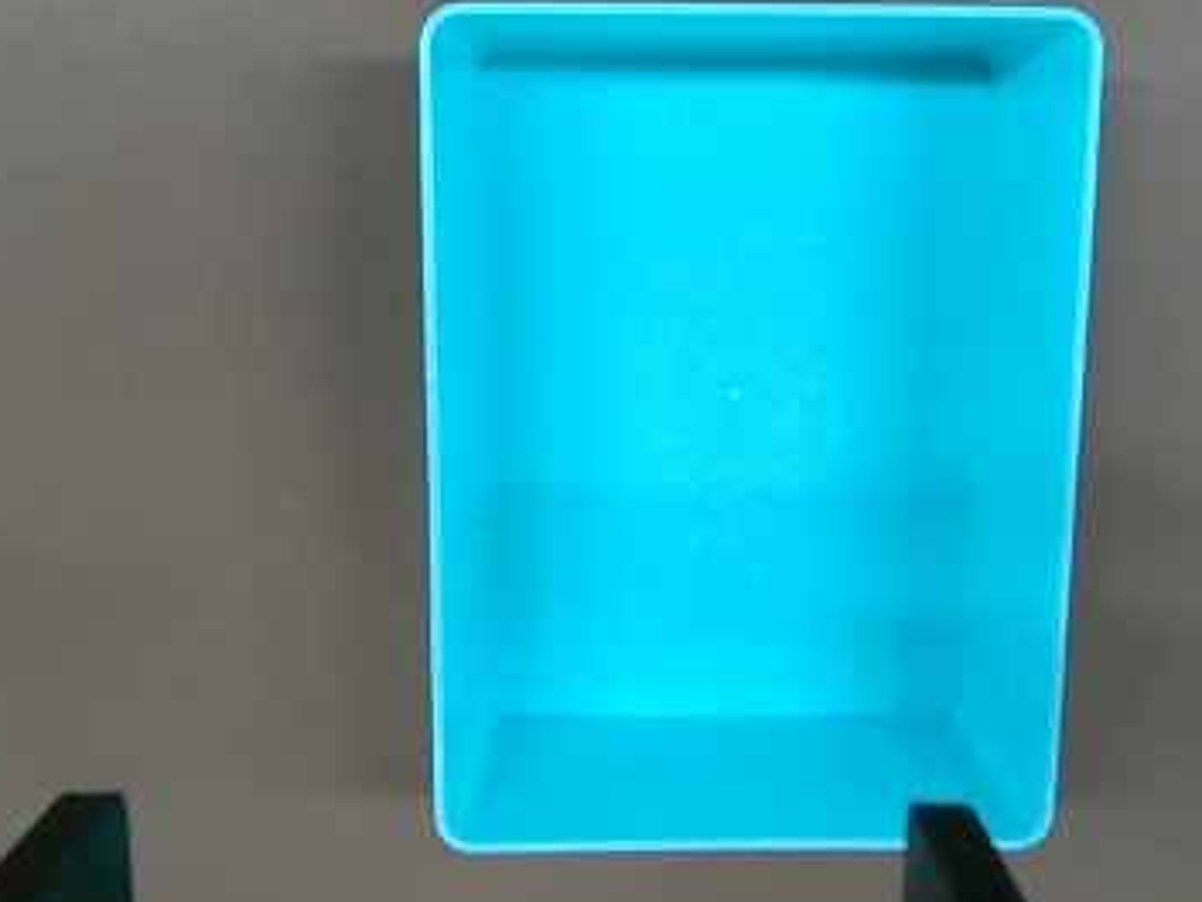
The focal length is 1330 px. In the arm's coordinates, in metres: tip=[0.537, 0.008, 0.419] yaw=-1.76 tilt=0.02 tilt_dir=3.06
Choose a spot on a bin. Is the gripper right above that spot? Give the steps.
Bin: pixel (455, 384)
Where the gripper would land: (580, 358)
Offset right in the image: about -0.048 m
Offset up in the image: about -0.001 m
Image right, in the arm's axes = (cos(yaw), sin(yaw)) = (cos(-1.76), sin(-1.76)) = (-0.188, -0.982)
Image up, in the arm's axes = (-sin(yaw), cos(yaw)) = (0.982, -0.188)
Move = offset right * image right + offset up * image up = -0.048 * (-0.188, -0.982) + (-0.001) * (0.982, -0.188) = (0.008, 0.047) m
New position = tip + move = (0.537, 0.008) + (0.008, 0.047) = (0.545, 0.055) m
Distance to move = sqrt(0.008^2 + 0.047^2) = 0.048 m
Lined up (within 0.02 m)? 0.048 >= 0.02, so no
